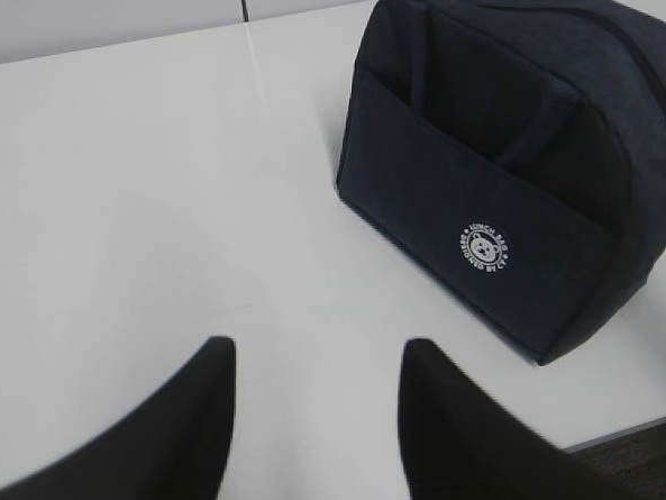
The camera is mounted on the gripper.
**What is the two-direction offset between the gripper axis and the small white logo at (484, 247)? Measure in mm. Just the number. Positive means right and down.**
(+109, +70)

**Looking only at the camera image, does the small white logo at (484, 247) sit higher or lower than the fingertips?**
higher

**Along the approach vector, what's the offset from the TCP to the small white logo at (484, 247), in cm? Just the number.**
22

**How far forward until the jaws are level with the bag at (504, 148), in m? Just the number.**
0.21

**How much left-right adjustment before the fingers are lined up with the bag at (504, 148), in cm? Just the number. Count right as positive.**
+11

